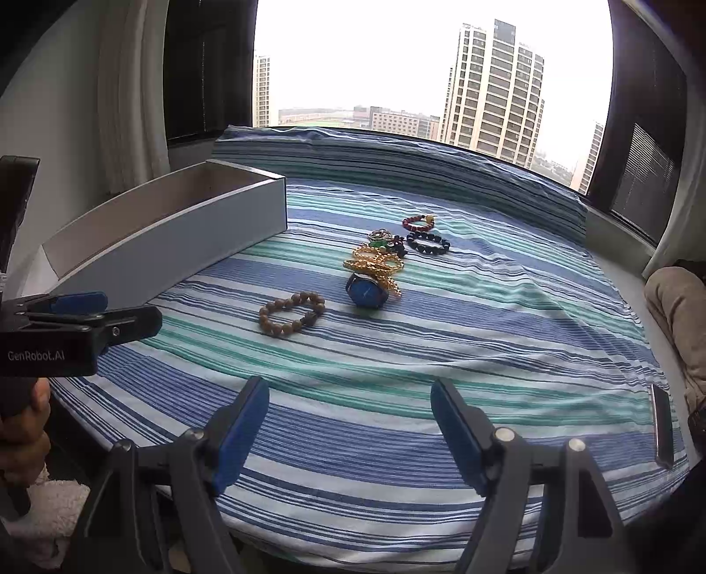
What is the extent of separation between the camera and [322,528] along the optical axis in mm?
152

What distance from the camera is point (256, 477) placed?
0.583ft

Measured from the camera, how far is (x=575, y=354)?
0.290 m

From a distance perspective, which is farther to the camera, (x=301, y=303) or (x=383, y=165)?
(x=383, y=165)

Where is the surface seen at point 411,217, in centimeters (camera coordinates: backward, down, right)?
(-52.9, -18.0, 12.7)

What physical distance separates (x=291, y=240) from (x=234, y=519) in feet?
1.313

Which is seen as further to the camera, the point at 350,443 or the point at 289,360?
the point at 289,360

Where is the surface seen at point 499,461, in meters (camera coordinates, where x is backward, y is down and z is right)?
(-0.063, 0.047, 0.045)

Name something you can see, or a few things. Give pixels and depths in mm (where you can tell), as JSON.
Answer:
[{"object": "blue-faced watch", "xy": [367, 290], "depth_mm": 317}, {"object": "black bead bracelet", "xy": [428, 243]}, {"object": "white open box", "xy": [177, 239], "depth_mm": 306}, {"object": "beige cushion", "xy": [680, 309]}, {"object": "red bead bracelet", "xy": [417, 223]}, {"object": "brown wooden bead bracelet", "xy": [291, 314]}]

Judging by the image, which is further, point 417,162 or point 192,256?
point 417,162

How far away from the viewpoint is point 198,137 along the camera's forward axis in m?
0.766

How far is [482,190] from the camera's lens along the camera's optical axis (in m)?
0.626

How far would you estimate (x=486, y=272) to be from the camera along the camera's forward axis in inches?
16.24

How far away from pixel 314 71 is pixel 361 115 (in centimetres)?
23.0

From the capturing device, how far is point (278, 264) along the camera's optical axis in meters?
0.387

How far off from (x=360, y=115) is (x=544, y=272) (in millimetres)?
707

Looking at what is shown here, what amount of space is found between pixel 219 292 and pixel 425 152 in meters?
0.605

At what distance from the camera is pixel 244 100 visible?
2.292ft
